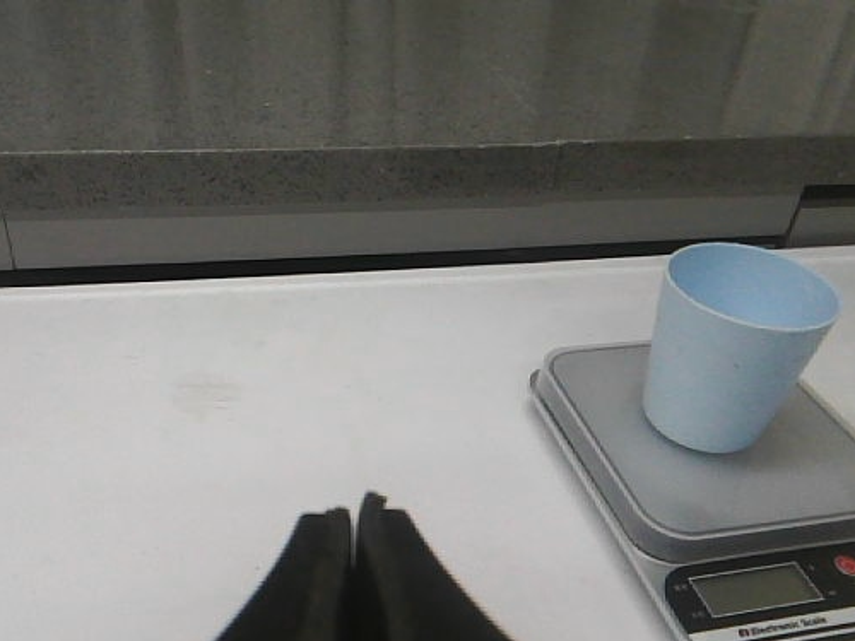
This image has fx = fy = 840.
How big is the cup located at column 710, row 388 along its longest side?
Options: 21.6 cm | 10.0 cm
10.0 cm
